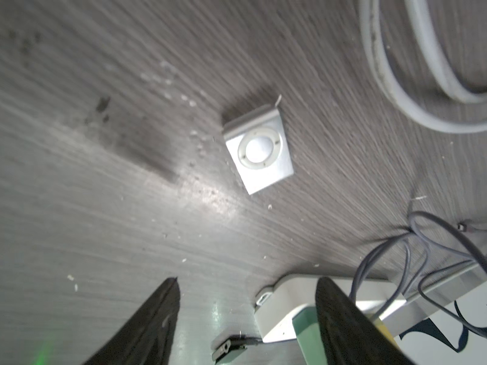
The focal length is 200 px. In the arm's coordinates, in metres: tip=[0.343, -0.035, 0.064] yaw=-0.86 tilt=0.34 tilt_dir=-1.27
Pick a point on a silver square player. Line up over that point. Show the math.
Silver square player: pixel (257, 154)
Going straight down, the gripper lands at: (221, 217)
Gap right in the image ≈ 0.019 m
Gap up in the image ≈ 0.046 m
Image right, in the arm's axes = (cos(yaw), sin(yaw)) = (cos(-0.86), sin(-0.86)) = (0.652, -0.758)
Image up, in the arm's axes = (-sin(yaw), cos(yaw)) = (0.758, 0.652)
Move = gap right * image right + gap up * image up = 0.019 * (0.652, -0.758) + 0.046 * (0.758, 0.652) = (0.047, 0.016) m
New position = tip + move = (0.343, -0.035) + (0.047, 0.016) = (0.390, -0.019) m
Distance to move = sqrt(0.047^2 + 0.016^2) = 0.050 m
Lined up to begin with (within 0.02 m)? 0.050 >= 0.02, so no
